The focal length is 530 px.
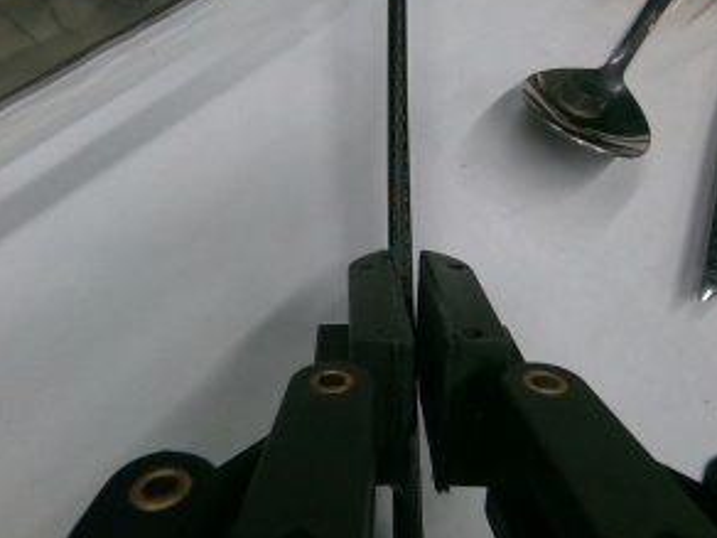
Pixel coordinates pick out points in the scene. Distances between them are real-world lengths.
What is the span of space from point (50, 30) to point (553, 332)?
0.493ft

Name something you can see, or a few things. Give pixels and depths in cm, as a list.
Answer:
- thin black chopstick (401, 151): 13.8 cm

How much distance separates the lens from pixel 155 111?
14.3 cm

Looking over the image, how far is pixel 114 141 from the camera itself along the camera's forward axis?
0.139m

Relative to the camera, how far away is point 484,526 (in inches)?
4.04

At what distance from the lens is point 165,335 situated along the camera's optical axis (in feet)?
0.398

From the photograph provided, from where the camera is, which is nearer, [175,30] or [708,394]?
[708,394]

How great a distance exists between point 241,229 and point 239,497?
0.081 m

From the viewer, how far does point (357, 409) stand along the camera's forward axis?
64 mm

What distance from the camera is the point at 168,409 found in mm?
115

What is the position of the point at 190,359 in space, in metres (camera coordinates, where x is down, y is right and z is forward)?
(0.020, -0.038, 0.120)

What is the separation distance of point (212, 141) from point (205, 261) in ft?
0.114

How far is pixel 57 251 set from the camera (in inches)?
4.97

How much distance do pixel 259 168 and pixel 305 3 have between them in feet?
0.197

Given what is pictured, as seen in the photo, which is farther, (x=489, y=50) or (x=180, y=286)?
(x=489, y=50)

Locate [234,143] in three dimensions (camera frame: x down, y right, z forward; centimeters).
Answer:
(-3.3, -3.3, 14.1)

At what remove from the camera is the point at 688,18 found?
0.173 m
